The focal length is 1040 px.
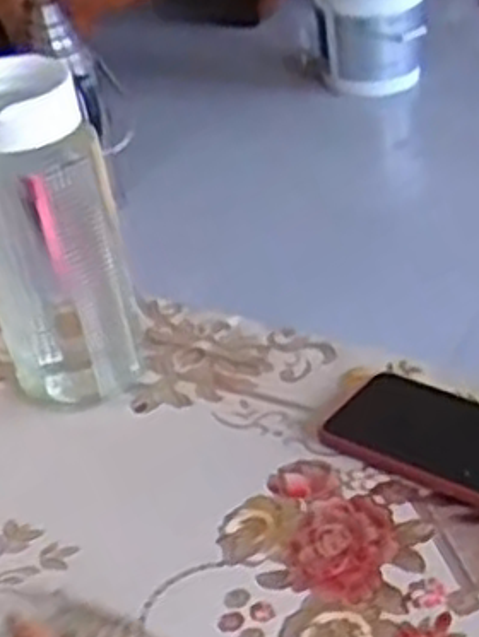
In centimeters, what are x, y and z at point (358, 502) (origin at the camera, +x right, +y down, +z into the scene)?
(7.1, 11.0, 60.9)

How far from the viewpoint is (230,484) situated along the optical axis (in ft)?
2.066

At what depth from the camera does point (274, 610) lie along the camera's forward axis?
54.1 centimetres

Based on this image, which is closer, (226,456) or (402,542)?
(402,542)

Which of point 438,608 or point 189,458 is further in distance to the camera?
point 189,458

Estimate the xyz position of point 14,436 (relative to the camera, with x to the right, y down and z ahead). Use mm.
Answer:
(-146, 79, 691)

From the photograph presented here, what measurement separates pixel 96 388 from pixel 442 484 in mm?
240

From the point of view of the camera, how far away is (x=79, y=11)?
218.5 centimetres

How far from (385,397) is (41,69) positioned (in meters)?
0.289

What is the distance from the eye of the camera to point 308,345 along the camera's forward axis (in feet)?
2.432

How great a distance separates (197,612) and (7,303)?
0.242 meters

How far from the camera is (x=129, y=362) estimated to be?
2.395 ft

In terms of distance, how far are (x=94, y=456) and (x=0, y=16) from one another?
1514 mm

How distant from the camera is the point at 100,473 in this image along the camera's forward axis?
652mm

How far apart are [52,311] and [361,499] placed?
9.06 inches

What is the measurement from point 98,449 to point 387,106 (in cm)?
193.5

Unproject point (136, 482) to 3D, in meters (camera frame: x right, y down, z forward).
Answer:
(-0.064, 0.102, 0.641)

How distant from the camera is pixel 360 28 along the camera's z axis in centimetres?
228.8

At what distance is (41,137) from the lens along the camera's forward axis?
24.07 inches

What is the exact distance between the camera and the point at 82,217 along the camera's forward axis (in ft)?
2.164
